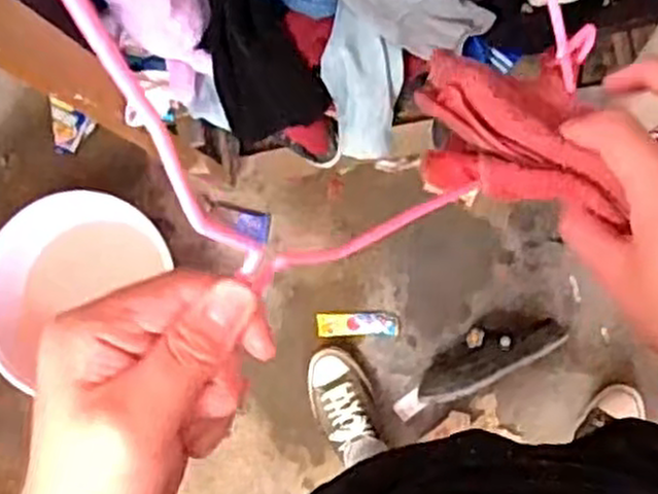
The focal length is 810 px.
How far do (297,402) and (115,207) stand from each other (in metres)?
0.474

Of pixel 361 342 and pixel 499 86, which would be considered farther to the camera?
pixel 361 342

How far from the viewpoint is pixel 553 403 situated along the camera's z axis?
4.481 ft

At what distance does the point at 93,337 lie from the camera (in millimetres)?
314

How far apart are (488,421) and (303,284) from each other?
16.01 inches

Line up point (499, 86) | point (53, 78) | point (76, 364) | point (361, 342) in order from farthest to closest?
point (361, 342)
point (53, 78)
point (499, 86)
point (76, 364)

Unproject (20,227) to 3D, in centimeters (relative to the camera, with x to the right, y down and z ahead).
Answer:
(-53.7, -3.2, 143.9)

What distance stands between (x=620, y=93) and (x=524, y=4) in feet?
1.822

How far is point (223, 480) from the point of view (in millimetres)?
1453

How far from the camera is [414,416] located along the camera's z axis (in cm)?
140.0

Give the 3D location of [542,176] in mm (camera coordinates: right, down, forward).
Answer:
(110, -36, 414)

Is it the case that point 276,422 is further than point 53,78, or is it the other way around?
point 276,422

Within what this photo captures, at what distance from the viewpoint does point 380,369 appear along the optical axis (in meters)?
1.429

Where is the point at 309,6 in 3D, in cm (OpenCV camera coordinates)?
(-2.2, -28.1, 95.4)

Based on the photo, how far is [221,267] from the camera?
144.8 cm

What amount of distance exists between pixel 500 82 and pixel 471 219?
99.0 centimetres

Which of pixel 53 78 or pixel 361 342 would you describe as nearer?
pixel 53 78

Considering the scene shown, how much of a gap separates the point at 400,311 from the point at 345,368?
14.0 cm

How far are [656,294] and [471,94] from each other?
14.5cm

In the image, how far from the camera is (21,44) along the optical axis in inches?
33.21

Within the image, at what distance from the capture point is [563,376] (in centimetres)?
136.3

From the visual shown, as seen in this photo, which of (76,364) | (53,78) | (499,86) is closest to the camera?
(76,364)

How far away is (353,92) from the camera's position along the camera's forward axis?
97.4cm
